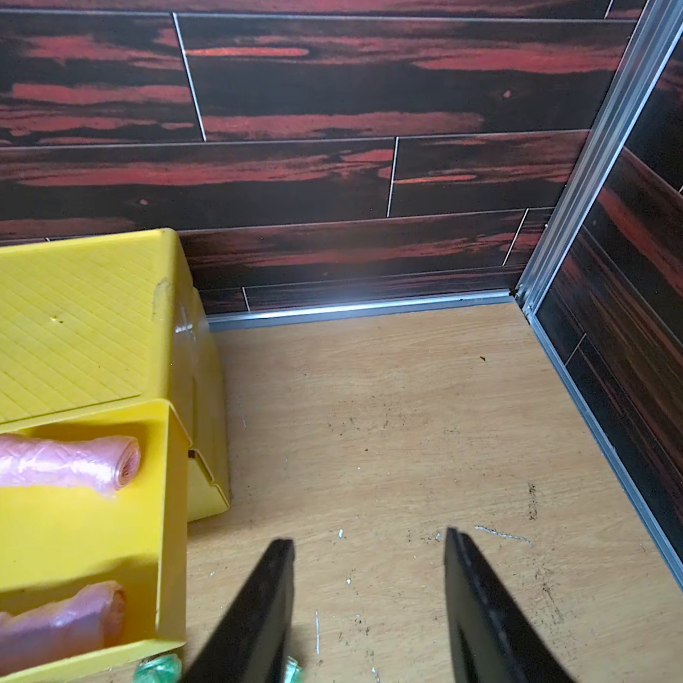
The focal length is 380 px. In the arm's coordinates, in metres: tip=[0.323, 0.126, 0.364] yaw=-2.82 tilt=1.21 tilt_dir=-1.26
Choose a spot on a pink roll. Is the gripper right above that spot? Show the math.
Pink roll: at (13, 461)
Spot straight below the gripper: (348, 675)
Offset right in the image ~ -0.246 m
Offset up in the image ~ 0.095 m
Image right, in the arm's axes = (cos(yaw), sin(yaw)) = (cos(-2.82), sin(-2.82)) = (-0.949, -0.316)
Image up, in the arm's axes = (-sin(yaw), cos(yaw)) = (0.316, -0.949)
Move = offset right * image right + offset up * image up = -0.246 * (-0.949, -0.316) + 0.095 * (0.316, -0.949) = (0.263, -0.012) m
Goal = tip + move = (0.323, 0.126) + (0.263, -0.012) = (0.586, 0.114) m
Distance to move = sqrt(0.263**2 + (-0.012)**2) = 0.263 m
Lined up (within 0.02 m)? 0.263 >= 0.02, so no
